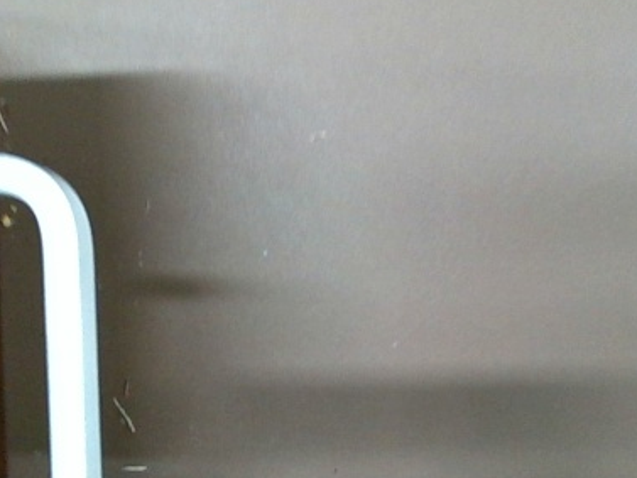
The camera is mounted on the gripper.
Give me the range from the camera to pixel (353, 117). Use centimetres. 28.4cm or so.
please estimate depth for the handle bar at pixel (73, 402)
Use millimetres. 139mm.
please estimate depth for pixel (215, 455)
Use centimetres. The depth is 28.6cm.
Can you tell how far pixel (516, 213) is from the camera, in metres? Maybe 0.284m.
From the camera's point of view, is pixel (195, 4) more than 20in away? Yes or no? no
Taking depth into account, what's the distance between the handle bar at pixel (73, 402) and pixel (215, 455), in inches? 6.3in or so.
